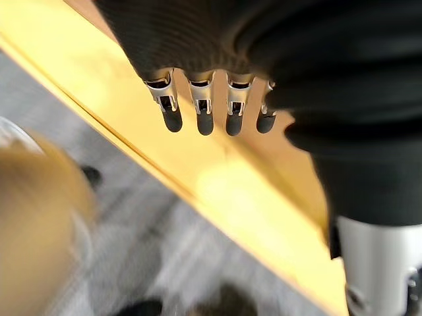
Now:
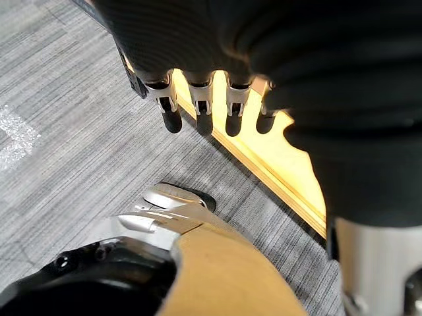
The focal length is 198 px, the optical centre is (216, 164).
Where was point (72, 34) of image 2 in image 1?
out of view
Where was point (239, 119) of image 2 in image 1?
on the gripper
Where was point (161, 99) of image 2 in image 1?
on the gripper
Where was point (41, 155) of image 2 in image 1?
out of view
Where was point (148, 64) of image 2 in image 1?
on the gripper
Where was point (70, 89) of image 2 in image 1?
out of view
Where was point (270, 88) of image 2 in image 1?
on the gripper
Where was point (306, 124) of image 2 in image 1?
on the gripper
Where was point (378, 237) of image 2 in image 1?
on the gripper
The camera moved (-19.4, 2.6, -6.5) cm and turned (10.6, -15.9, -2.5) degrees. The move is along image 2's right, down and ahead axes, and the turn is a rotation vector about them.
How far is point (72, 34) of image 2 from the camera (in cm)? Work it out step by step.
In image 1: out of view, so can't triangulate
Depth by eye ≈ 65.7 cm
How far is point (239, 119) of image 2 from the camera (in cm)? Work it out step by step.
In image 1: it moves with the camera, so can't triangulate
Depth by eye ≈ 16.5 cm
